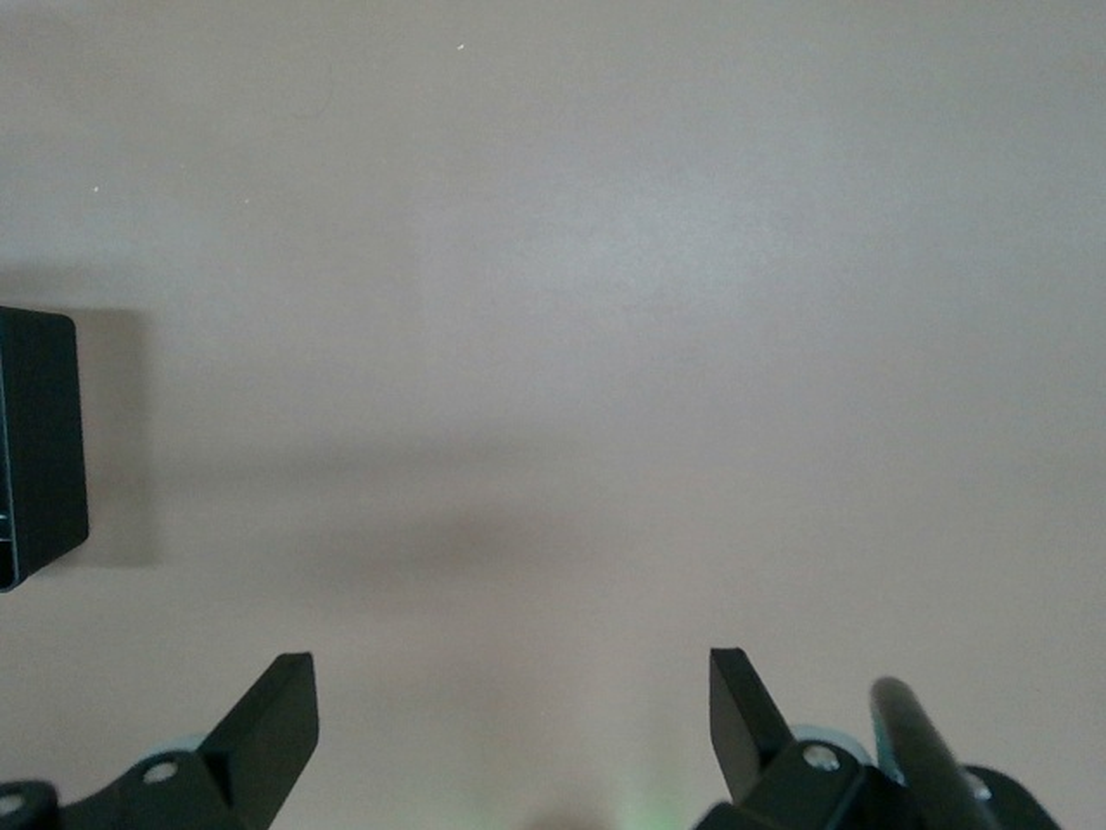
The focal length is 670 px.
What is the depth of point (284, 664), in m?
0.151
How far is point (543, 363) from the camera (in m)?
0.634
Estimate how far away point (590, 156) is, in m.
0.609
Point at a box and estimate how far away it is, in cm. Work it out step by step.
Pixel: (37, 450)
Edge pixels: (44, 312), (44, 566)
Apparent size = 566 - 312 = 254 px
True size ≈ 21.8 cm
Depth = focal length × true size / apparent size = 670 × 21.8 / 254 = 57.5 cm
